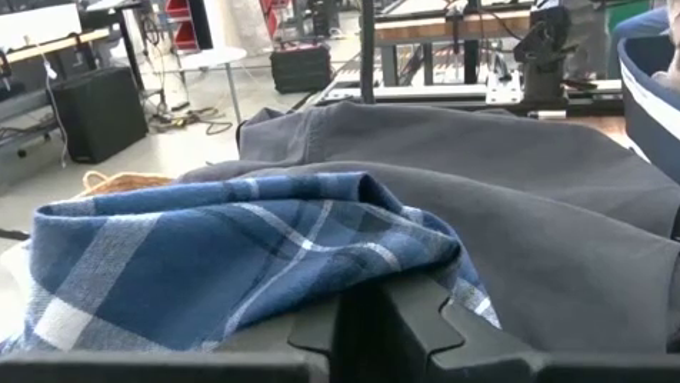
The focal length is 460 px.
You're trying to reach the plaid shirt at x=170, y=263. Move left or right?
left
